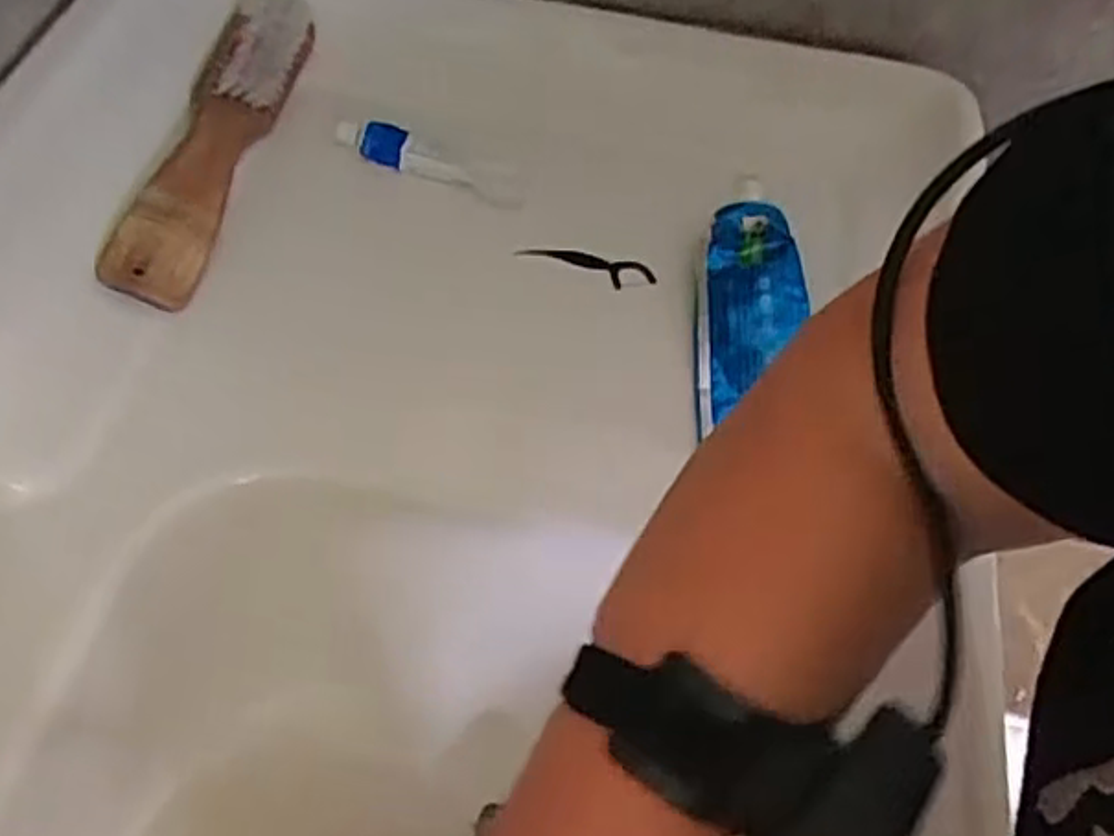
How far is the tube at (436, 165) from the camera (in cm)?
55.7
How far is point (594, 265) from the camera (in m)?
0.535
